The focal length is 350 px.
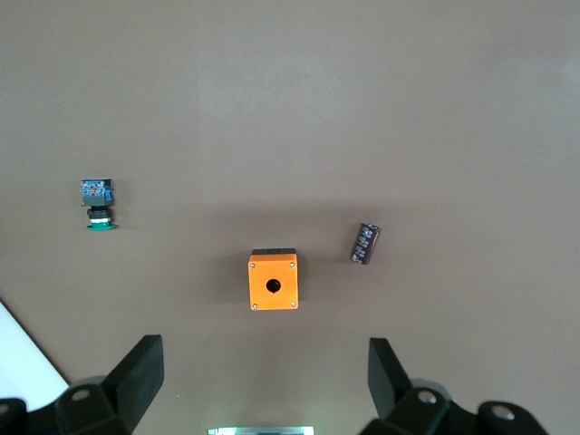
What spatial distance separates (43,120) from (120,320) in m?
0.340

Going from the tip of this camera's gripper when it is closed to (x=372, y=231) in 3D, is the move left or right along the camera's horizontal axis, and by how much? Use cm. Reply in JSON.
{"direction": "right", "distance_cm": 13.6}

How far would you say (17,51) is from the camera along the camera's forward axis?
0.502m

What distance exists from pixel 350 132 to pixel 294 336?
0.354 metres

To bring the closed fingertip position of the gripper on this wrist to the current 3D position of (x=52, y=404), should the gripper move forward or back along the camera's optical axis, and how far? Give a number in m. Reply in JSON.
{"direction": "back", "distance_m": 0.054}

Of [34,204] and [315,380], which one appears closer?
[34,204]

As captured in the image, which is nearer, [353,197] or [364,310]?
[353,197]

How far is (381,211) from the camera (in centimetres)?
56.4

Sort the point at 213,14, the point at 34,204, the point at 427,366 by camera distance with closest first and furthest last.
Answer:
the point at 213,14, the point at 34,204, the point at 427,366

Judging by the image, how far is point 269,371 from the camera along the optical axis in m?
0.623

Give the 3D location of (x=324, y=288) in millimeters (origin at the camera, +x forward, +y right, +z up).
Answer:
(591, 55, -117)

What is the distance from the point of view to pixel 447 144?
542mm

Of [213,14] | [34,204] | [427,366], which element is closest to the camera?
[213,14]

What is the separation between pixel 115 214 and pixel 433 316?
0.558 meters

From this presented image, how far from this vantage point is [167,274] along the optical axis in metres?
0.580

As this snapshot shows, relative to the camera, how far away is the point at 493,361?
2.059 ft

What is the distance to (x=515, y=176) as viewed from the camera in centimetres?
55.6

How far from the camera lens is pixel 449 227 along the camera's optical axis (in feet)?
1.876

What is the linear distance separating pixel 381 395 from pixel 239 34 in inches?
20.09

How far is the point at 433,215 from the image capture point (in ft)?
1.859

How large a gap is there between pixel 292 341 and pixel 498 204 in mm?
413

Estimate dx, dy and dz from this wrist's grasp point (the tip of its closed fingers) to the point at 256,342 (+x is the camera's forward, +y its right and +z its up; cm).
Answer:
(44.6, -5.2, -15.5)

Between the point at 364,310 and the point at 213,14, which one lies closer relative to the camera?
the point at 213,14

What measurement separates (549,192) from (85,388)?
667 millimetres

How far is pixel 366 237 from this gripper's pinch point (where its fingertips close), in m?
0.411

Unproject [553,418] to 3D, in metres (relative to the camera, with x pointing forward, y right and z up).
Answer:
(0.656, 0.491, -0.376)

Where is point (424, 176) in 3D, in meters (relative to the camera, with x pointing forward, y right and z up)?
(0.553, 0.209, 0.067)
